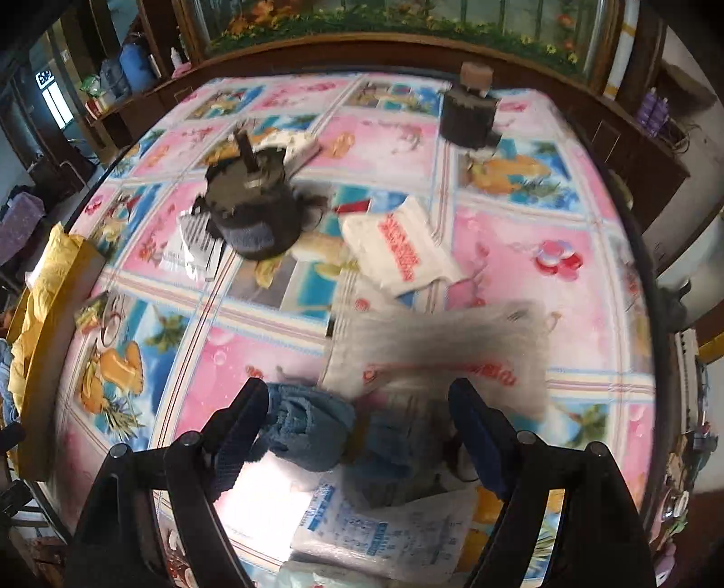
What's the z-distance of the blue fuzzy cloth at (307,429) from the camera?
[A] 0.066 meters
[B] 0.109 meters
B

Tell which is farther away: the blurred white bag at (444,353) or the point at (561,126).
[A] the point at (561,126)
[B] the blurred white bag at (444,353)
A

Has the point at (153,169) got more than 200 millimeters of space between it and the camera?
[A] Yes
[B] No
A

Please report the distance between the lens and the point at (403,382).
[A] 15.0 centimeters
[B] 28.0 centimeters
A

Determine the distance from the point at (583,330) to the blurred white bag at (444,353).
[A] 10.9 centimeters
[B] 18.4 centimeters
A

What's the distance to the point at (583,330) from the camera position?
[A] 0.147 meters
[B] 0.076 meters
A

